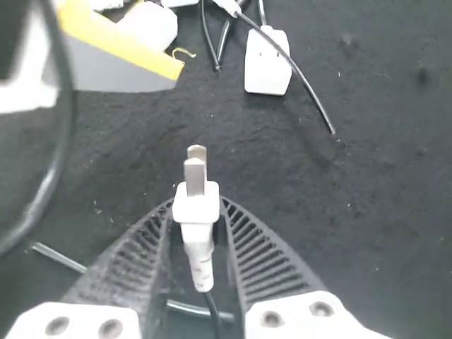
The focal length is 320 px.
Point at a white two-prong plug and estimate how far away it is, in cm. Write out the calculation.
Location: (195, 200)
Endpoints: (173, 218), (218, 218)
Apparent size = 218 - 173 = 45 px
True size ≈ 1.6 cm
Distance = focal length × true size / apparent size = 320 × 1.6 / 45 = 11.4 cm
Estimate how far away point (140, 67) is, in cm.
12.0
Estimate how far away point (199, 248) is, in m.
0.12
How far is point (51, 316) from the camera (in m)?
0.07
